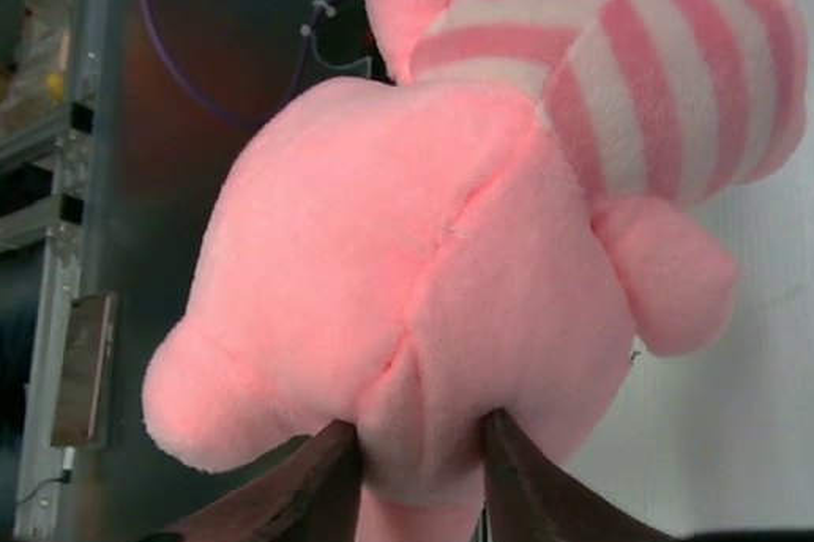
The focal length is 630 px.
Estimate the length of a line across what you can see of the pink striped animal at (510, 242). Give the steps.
Actual size ≈ 12.0 cm
Edges: (293, 104), (682, 352)
Size in the image = √((682 − 293)² + (352 − 104)²) = 461 px
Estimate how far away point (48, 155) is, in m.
0.825
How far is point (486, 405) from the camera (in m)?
0.144
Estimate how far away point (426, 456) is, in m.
0.144
